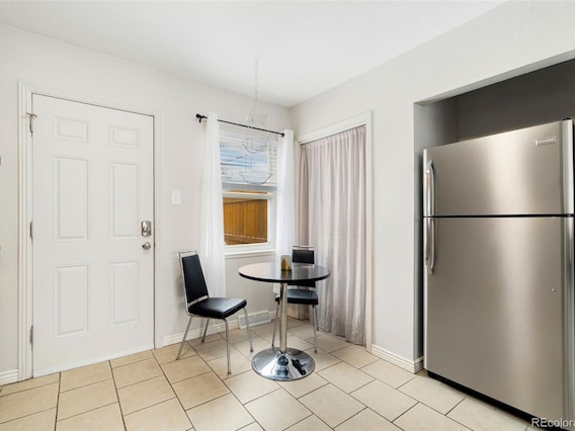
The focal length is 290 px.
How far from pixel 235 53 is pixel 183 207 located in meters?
1.48

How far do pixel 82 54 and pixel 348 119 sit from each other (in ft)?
7.95

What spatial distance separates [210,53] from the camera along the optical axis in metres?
2.44

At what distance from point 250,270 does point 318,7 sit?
1987 millimetres

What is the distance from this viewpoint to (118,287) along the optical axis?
2504 mm

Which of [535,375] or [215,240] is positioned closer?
[535,375]

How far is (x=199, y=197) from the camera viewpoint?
294 centimetres

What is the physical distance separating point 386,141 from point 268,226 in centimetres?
174

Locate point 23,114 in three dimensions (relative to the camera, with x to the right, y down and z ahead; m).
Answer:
(-1.97, -0.75, 2.08)

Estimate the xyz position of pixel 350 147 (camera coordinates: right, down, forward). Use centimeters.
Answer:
(64, -70, 302)

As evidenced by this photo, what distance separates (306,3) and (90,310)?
284 centimetres

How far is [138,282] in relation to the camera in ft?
8.52

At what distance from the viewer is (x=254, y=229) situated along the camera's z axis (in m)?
3.59

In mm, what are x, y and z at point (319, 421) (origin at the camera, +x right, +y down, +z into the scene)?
(188, 1246, 1779)

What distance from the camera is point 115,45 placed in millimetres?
2303

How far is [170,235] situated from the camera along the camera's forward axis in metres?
2.76

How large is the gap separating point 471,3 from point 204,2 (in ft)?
5.62

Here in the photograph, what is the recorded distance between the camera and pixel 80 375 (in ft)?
7.14

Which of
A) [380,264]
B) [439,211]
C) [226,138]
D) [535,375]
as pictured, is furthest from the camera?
[226,138]

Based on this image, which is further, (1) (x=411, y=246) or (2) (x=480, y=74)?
(1) (x=411, y=246)

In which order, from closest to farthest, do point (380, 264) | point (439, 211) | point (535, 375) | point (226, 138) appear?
point (535, 375), point (439, 211), point (380, 264), point (226, 138)

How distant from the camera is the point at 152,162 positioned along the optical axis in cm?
267

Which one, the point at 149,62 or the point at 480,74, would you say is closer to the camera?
the point at 480,74
